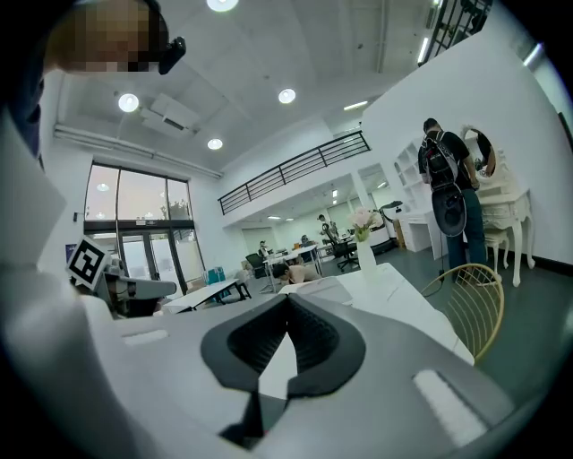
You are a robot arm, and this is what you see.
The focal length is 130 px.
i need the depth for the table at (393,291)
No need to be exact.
0.41 m

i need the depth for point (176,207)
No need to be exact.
3.87 m

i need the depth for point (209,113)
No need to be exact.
3.26 m

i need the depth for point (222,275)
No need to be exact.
3.44 m

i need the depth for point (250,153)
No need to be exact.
4.84 m

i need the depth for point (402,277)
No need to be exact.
0.46 m

